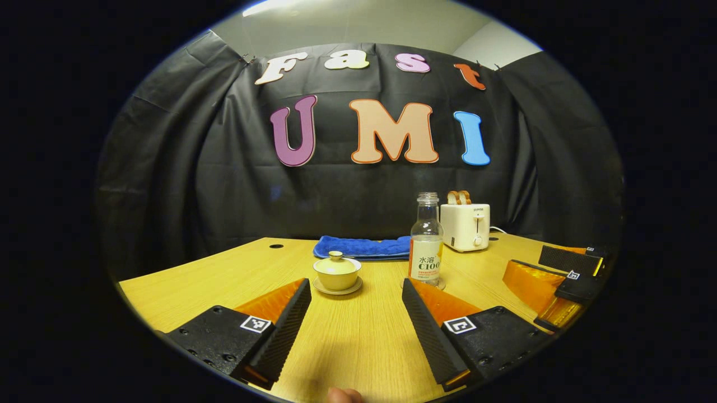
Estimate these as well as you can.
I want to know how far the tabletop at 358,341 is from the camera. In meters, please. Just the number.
0.154
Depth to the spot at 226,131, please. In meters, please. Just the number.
0.599
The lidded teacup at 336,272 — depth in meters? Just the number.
0.267
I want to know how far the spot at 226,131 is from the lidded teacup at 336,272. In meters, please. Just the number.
0.853
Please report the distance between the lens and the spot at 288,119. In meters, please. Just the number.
0.645
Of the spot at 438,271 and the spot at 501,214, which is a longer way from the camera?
spot at 501,214
